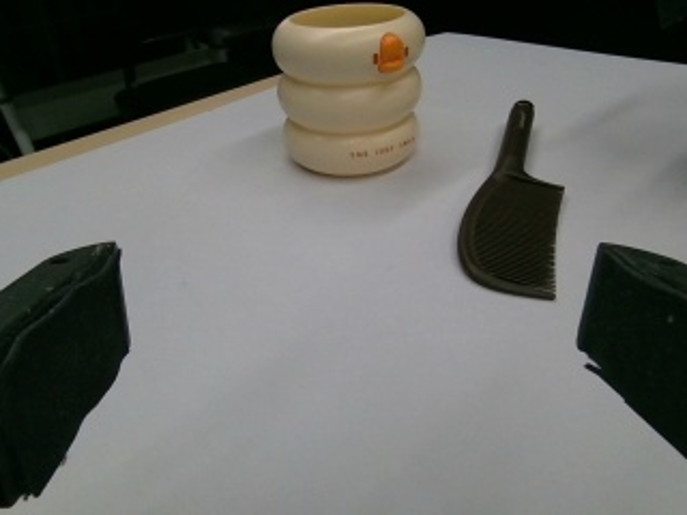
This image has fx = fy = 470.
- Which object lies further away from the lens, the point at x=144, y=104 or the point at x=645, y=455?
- The point at x=144, y=104
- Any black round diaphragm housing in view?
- No
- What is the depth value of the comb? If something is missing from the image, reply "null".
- 10.9 inches
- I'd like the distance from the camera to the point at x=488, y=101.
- 17.6 inches
